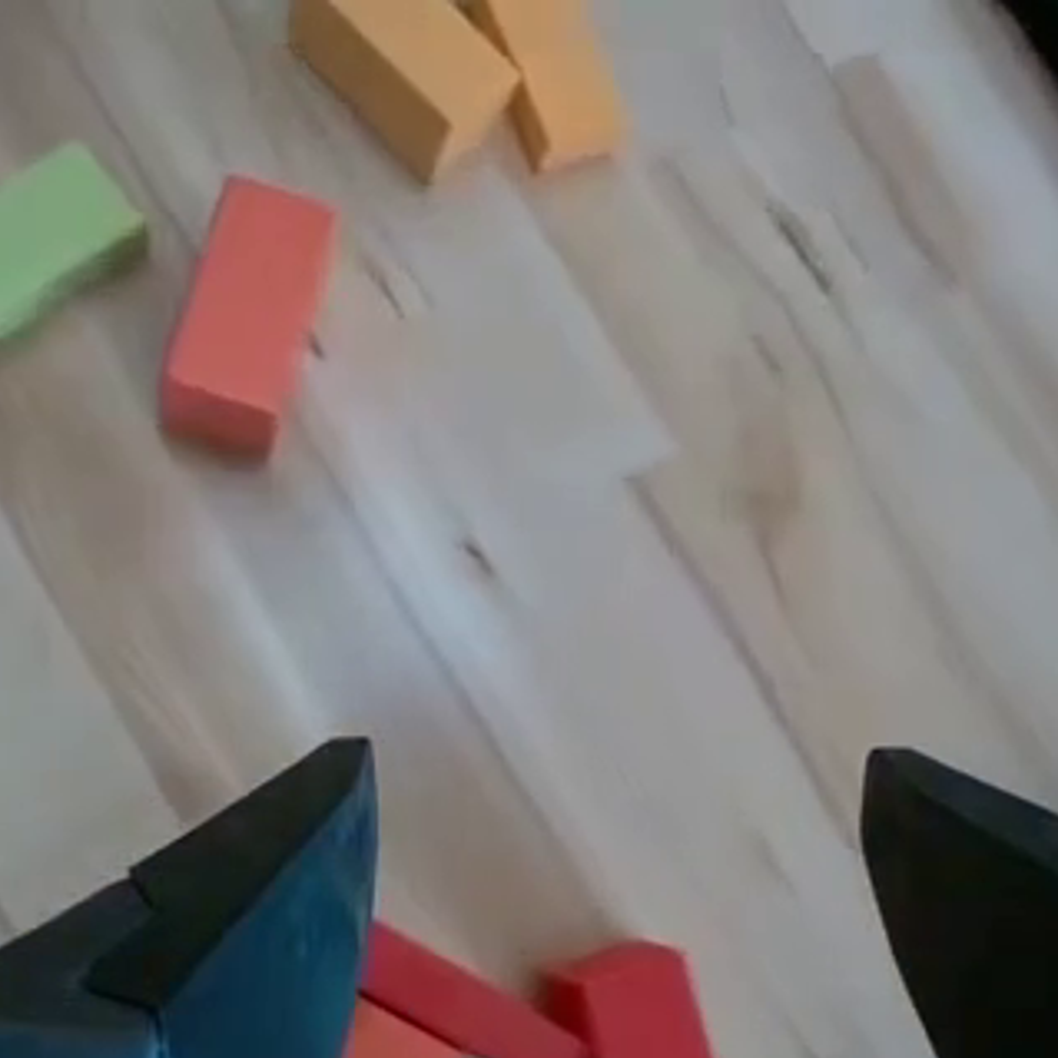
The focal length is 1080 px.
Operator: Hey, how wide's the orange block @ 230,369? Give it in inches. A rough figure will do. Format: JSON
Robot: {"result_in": 1}
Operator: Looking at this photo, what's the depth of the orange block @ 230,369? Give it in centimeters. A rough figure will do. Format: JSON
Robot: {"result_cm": 26}
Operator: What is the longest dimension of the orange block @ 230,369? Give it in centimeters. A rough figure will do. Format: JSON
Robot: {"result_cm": 7}
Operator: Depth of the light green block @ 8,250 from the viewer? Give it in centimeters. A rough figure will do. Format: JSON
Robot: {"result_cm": 27}
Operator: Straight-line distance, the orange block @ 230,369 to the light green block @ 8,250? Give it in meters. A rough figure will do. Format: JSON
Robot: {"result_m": 0.07}
